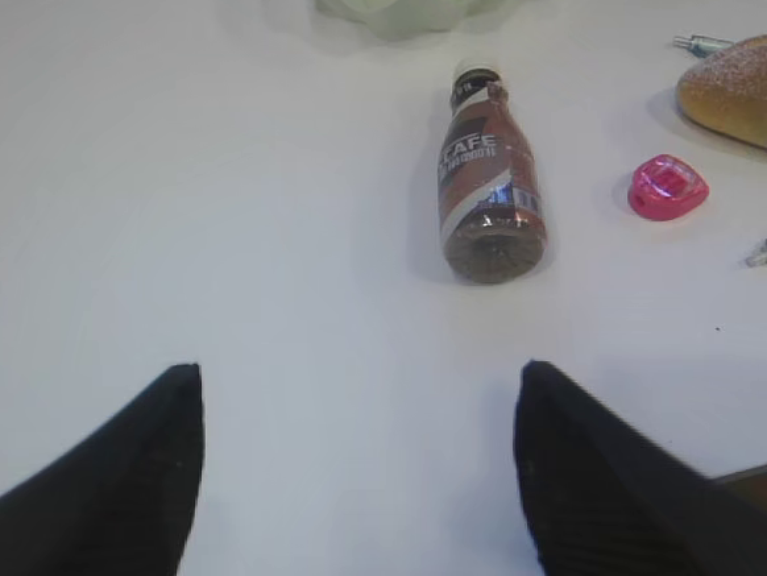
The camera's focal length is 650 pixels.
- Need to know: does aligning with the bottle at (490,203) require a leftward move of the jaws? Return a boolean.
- False
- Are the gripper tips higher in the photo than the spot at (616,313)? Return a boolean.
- False.
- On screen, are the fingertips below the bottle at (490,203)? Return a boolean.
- True.
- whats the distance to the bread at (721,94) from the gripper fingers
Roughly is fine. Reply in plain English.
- The separation between the fingertips and the bread at (721,94) measures 37cm.
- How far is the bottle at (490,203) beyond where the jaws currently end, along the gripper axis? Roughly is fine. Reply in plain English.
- In the gripper's forward direction, the gap from the tips to the bottle at (490,203) measures 23cm.
